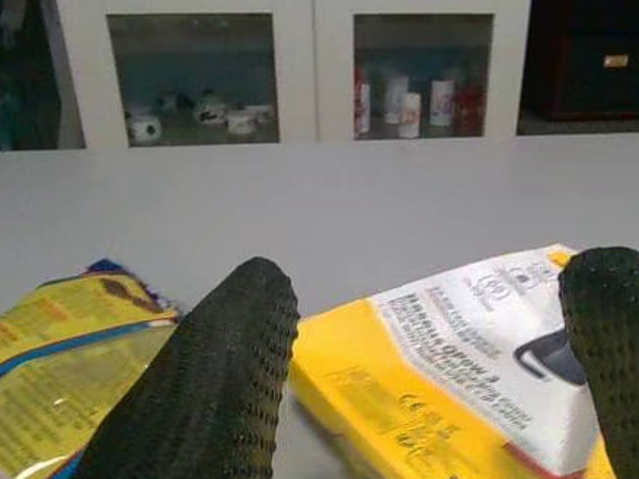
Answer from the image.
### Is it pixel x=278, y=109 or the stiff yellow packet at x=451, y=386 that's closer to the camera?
stiff yellow packet at x=451, y=386

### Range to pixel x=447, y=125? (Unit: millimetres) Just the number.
1111

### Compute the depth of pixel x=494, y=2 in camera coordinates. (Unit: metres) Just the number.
0.950

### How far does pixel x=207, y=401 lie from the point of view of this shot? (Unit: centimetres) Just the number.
6.7

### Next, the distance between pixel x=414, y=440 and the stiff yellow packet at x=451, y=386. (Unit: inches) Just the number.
1.2

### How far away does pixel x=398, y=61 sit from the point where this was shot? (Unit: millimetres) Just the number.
1033

